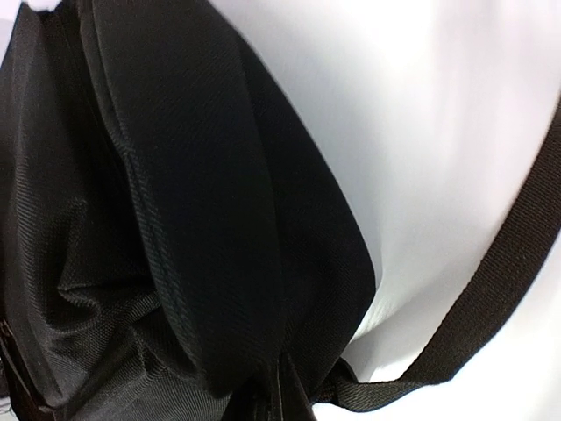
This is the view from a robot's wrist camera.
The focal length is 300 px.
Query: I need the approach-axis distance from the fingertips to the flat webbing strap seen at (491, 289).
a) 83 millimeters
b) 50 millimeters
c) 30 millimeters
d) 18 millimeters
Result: d) 18 millimeters
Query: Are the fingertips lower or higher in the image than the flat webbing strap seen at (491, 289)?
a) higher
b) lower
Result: b) lower
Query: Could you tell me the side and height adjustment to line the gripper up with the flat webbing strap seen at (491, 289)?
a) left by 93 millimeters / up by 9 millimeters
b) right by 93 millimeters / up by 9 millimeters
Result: b) right by 93 millimeters / up by 9 millimeters
